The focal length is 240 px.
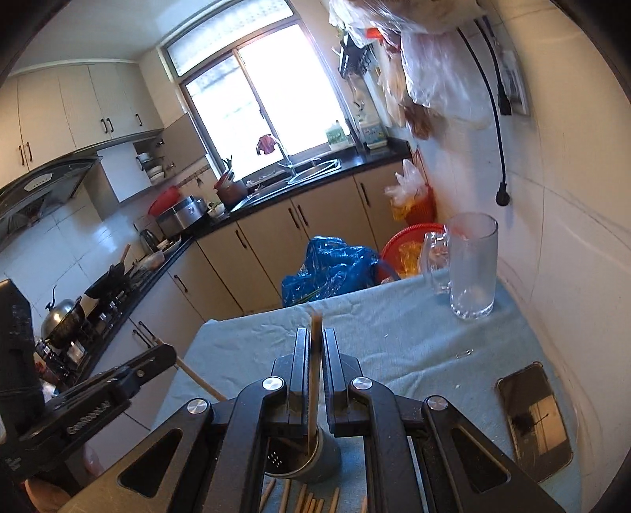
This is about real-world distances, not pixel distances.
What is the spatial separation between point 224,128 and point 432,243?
1975 millimetres

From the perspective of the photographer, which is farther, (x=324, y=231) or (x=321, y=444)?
(x=324, y=231)

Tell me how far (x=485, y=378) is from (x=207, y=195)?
211.7 cm

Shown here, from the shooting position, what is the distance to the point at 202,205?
168.0 cm

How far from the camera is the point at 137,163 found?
52.04 inches

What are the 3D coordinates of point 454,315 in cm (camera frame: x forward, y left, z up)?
(34.5, -23.7, -7.0)

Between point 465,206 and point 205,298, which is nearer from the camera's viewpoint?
point 465,206

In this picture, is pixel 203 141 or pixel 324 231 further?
pixel 203 141

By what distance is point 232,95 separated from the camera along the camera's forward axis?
4.914 feet

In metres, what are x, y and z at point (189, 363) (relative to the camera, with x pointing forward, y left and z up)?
(0.500, 0.291, -0.218)

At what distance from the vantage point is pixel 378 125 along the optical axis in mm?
1344

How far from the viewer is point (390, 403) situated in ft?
0.212

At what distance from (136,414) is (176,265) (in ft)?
2.880

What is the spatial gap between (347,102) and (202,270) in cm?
153.8

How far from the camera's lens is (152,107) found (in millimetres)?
1367

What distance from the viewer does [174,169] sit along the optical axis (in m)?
1.737

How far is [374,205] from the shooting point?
127.3 cm

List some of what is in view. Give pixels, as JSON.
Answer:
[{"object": "clear glass mug", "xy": [471, 264]}, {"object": "phone", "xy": [534, 418]}, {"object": "light wooden chopstick", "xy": [314, 379]}]
